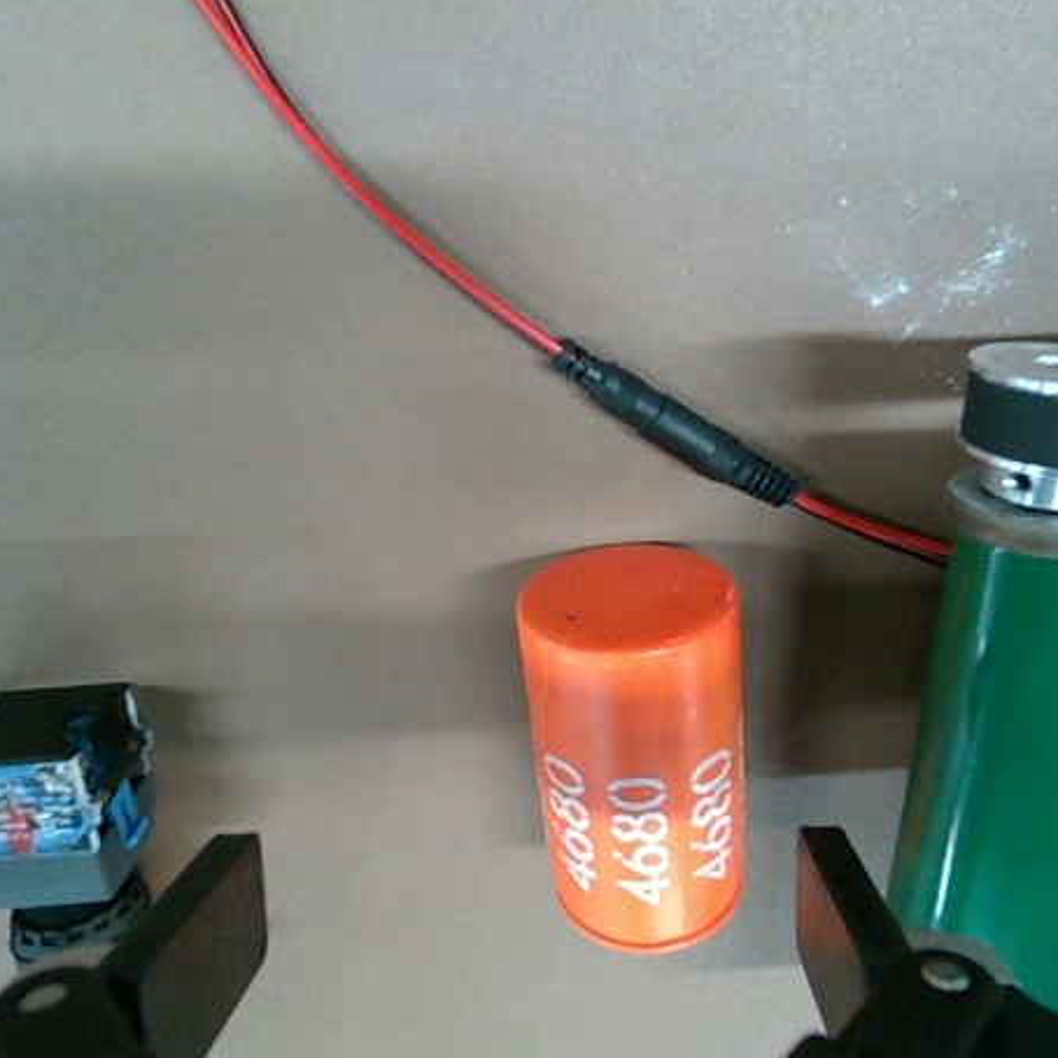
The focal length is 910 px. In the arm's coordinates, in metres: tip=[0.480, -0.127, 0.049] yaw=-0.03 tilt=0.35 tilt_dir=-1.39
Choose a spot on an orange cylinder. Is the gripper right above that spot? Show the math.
Orange cylinder: at (632, 772)
Spot straight below the gripper: (532, 750)
Gap right in the picture ≈ 0.020 m
Gap up in the picture ≈ 0.002 m
Picture right, in the arm's axes = (cos(yaw), sin(yaw)) = (cos(-0.03), sin(-0.03)) = (1.000, -0.030)
Picture up, in the arm's axes = (-sin(yaw), cos(yaw)) = (0.030, 1.000)
Move = gap right * picture right + gap up * picture up = 0.020 * (1.000, -0.030) + 0.002 * (0.030, 1.000) = (0.020, 0.001) m
New position = tip + move = (0.480, -0.127) + (0.020, 0.001) = (0.500, -0.126) m
Distance to move = sqrt(0.020^2 + 0.001^2) = 0.02002 m
Lined up (within 0.02 m)? 0.02002 >= 0.02, so no
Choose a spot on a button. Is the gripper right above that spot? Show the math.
Button: at (31, 805)
Spot straight below the gripper: (532, 750)
Gap right in the picture ≈ -0.107 m
Gap up in the picture ≈ -0.009 m
Picture right, in the arm's axes = (cos(yaw), sin(yaw)) = (cos(-0.03), sin(-0.03)) = (1.000, -0.030)
Picture up, in the arm's axes = (-sin(yaw), cos(yaw)) = (0.030, 1.000)
Move = gap right * picture right + gap up * picture up = -0.107 * (1.000, -0.030) + (-0.009) * (0.030, 1.000) = (-0.107, -0.006) m
New position = tip + move = (0.480, -0.127) + (-0.107, -0.006) = (0.373, -0.133) m
Distance to move = sqrt((-0.107)^2 + (-0.006)^2) = 0.107 m
Lined up (within 0.02 m)? 0.107 >= 0.02, so no
